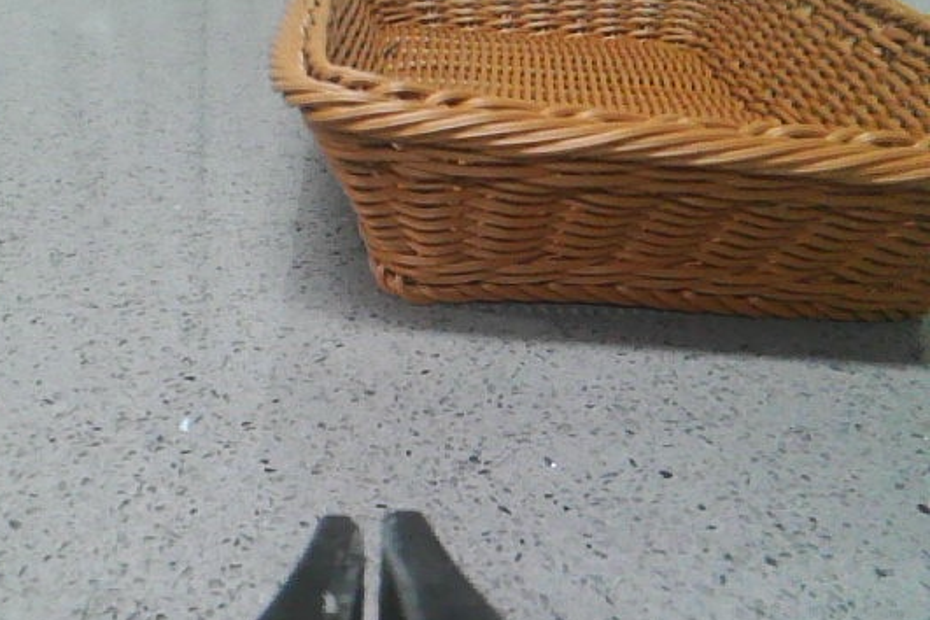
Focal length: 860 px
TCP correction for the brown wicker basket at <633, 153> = 6.2 cm to the right / 4.9 cm up.
